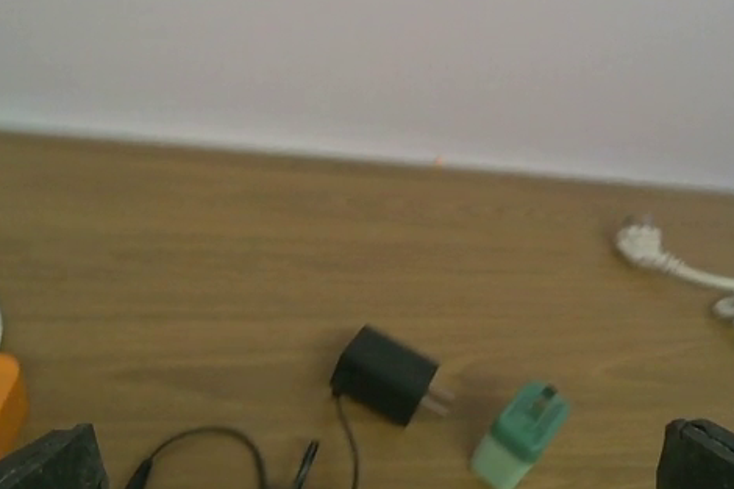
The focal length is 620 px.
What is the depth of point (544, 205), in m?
0.55
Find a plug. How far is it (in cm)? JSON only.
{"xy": [522, 439], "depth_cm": 29.3}
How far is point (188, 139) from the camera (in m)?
0.49
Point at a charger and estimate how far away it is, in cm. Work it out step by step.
Location: (388, 377)
Endpoints: (377, 413), (411, 348)
Apparent size = √((411 − 377)² + (413 − 348)²) = 73 px
Actual size ≈ 3.9 cm
Depth = focal length × actual size ÷ apparent size = 620 × 3.9 ÷ 73 = 33.1 cm
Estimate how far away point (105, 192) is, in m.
0.42
